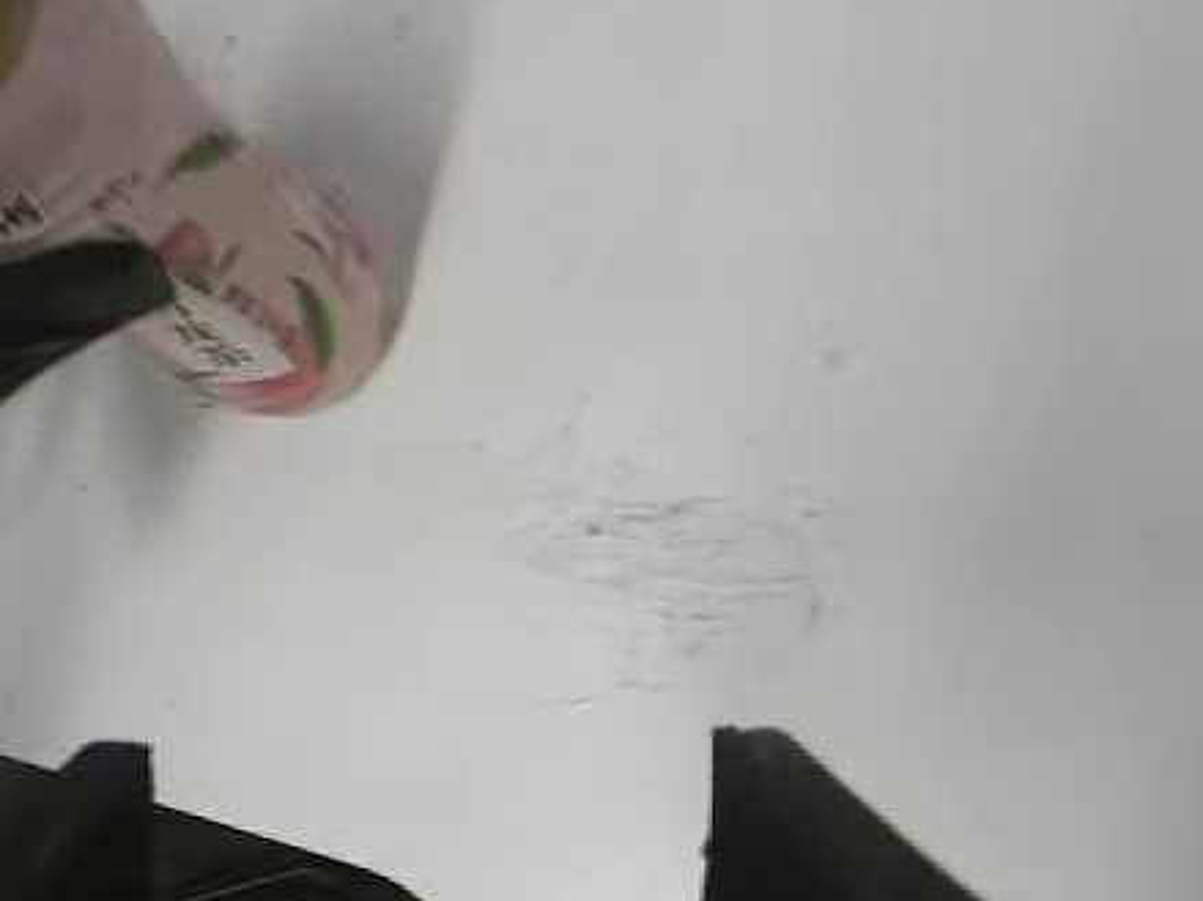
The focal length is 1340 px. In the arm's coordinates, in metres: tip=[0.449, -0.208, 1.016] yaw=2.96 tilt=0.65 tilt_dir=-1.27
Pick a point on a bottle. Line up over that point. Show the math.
Bottle: pixel (83, 143)
Spot straight below the gripper: (727, 769)
Offset right in the picture ≈ -0.095 m
Offset up in the picture ≈ 0.117 m
Picture right, in the arm's axes = (cos(yaw), sin(yaw)) = (cos(2.96), sin(2.96)) = (-0.984, 0.181)
Picture up, in the arm's axes = (-sin(yaw), cos(yaw)) = (-0.181, -0.984)
Move = offset right × picture right + offset up × picture up = -0.095 × (-0.984, 0.181) + 0.117 × (-0.181, -0.984) = (0.072, -0.132) m
Target = tip + move = (0.449, -0.208) + (0.072, -0.132) = (0.521, -0.340) m
Distance to move = √(0.072² + (-0.132)²) = 0.150 m
Lined up before moving (within 0.02 m)? 0.150 ≥ 0.02, so no
